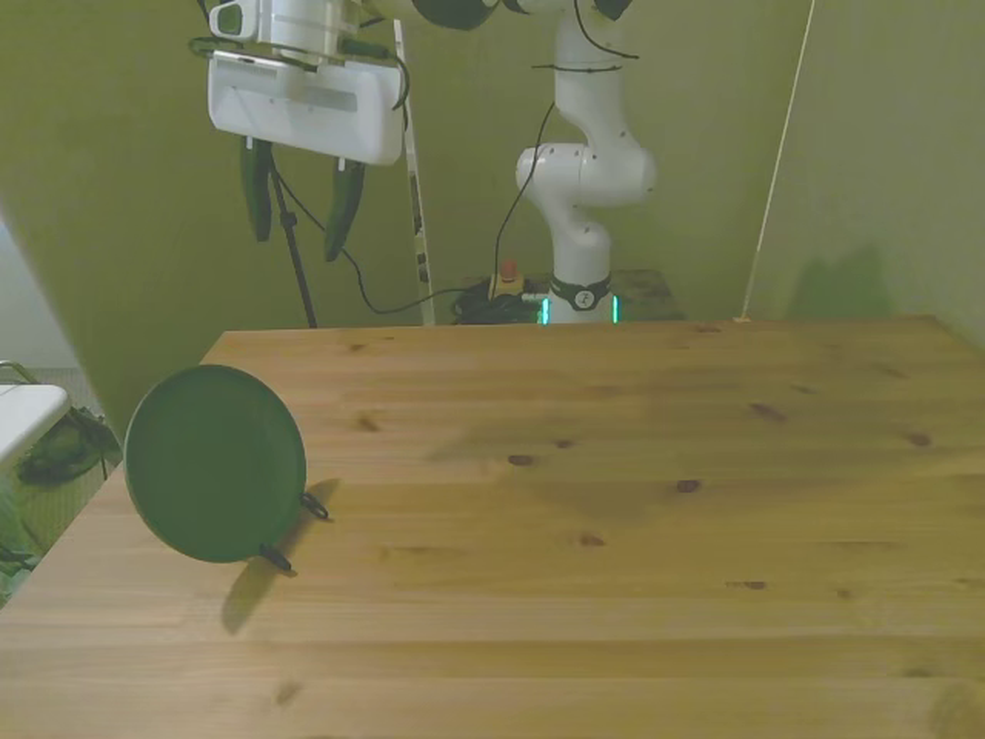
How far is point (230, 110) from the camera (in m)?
0.570
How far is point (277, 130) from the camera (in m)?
0.556
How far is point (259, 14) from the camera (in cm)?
50.3
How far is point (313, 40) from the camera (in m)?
0.503
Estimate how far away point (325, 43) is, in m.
0.508
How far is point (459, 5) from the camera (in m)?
0.527
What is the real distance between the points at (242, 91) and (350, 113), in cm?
12.1
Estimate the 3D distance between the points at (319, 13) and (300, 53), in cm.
3.7
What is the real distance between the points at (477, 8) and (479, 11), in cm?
0.5
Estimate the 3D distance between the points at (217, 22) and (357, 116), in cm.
15.4
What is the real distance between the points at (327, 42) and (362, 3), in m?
0.103
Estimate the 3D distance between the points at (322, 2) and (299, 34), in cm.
3.2
